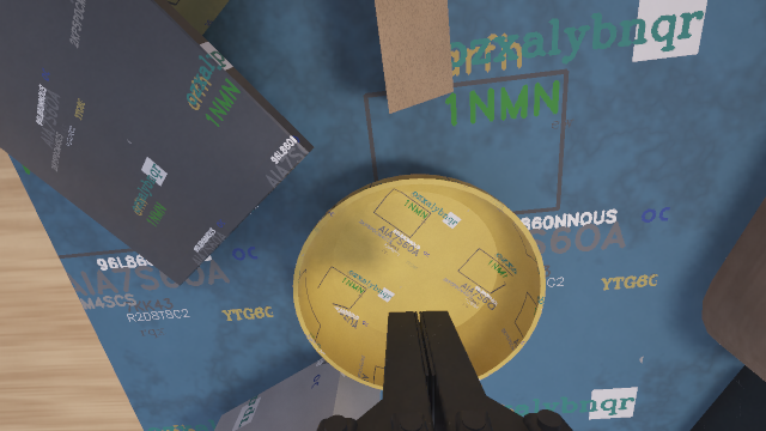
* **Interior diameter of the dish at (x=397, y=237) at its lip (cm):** 10.6
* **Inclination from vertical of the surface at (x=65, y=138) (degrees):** 66
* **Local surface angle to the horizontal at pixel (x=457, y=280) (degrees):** 0
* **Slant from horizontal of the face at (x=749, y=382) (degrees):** 90
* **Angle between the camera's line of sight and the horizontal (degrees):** 69
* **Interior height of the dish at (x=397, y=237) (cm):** 2.6
